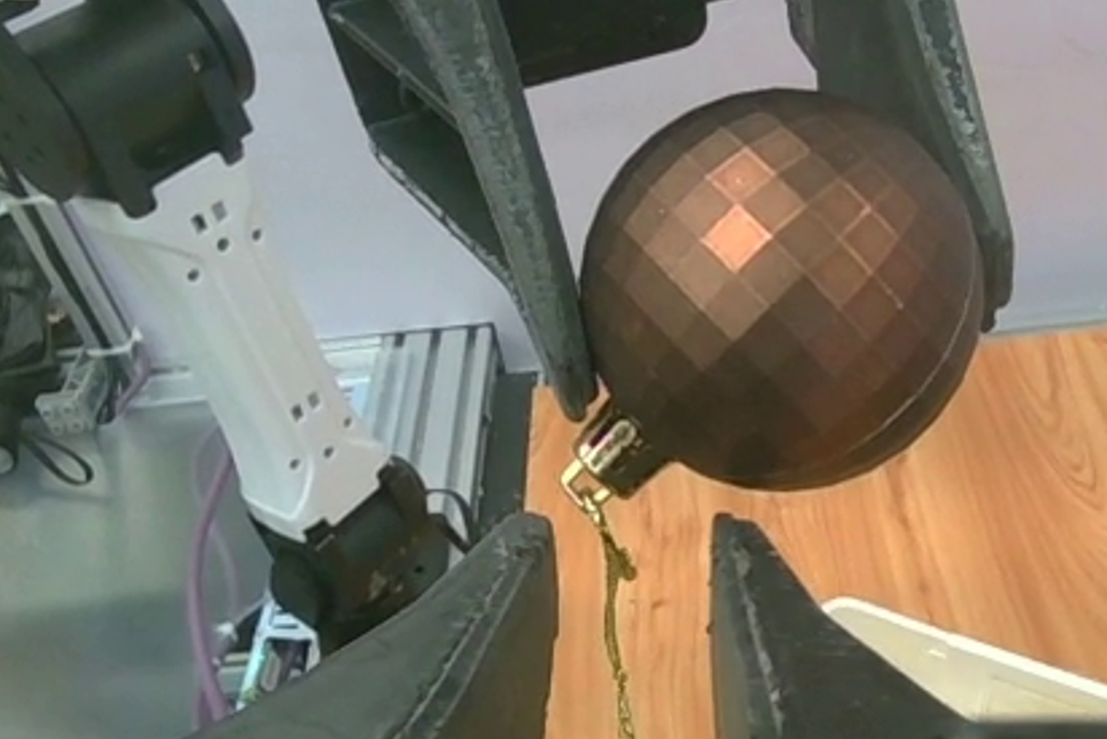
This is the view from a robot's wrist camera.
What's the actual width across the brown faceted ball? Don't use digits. Four centimetres.
